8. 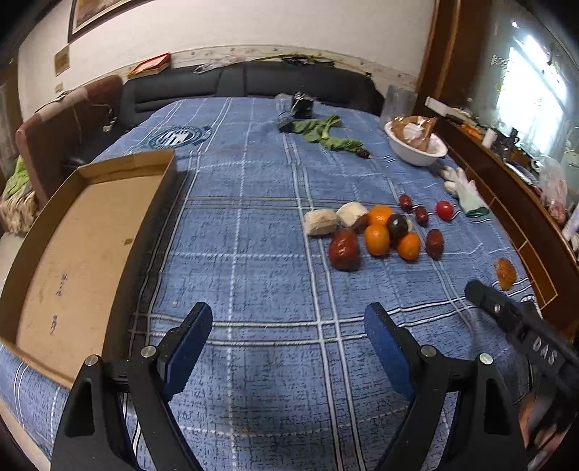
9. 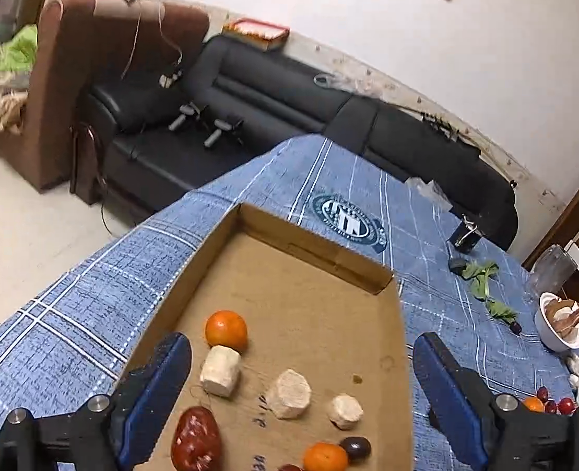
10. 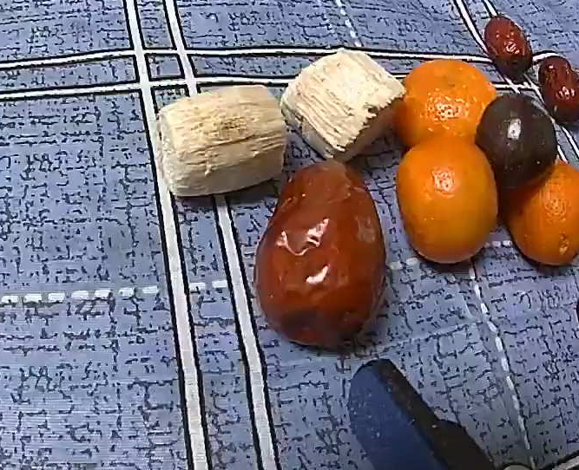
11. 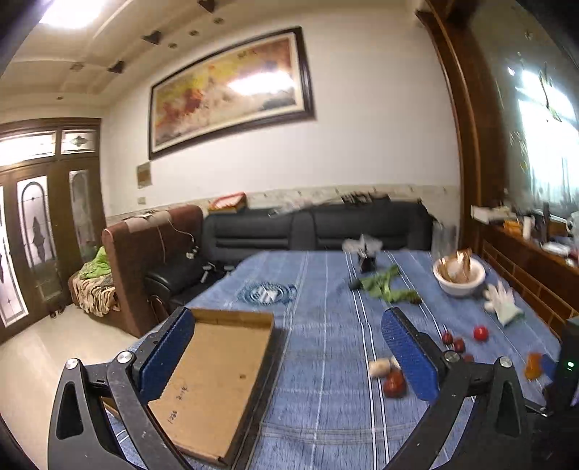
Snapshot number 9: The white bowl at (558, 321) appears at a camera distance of 46.4 cm.
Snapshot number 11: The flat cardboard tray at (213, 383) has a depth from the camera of 27.9 cm.
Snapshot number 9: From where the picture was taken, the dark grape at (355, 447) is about 19.4 cm away.
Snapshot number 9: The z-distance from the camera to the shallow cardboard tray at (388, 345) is 30.5 cm.
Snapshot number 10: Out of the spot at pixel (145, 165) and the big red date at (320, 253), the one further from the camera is the spot at pixel (145, 165).
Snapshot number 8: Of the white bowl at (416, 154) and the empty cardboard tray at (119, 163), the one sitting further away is the white bowl.
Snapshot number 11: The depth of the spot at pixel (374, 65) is 128.6 cm.
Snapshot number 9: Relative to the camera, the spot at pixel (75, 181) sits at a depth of 131.1 cm.
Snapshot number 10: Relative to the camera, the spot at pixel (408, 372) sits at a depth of 12.8 cm.
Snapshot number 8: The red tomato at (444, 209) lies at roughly 28.0 cm from the camera.
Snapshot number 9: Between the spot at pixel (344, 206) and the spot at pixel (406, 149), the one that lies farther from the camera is the spot at pixel (406, 149).
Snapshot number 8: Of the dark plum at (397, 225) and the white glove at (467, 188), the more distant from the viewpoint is the white glove.
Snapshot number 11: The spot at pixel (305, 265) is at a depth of 75.0 cm.
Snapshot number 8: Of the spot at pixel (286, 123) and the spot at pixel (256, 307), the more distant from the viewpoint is the spot at pixel (286, 123).
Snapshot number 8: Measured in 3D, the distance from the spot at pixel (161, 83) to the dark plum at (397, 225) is 160.2 cm.
